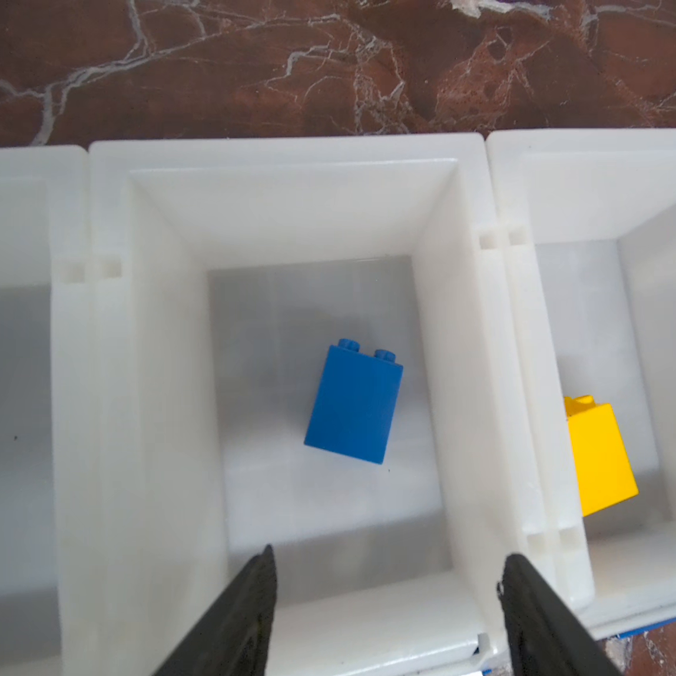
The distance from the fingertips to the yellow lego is 121 mm.
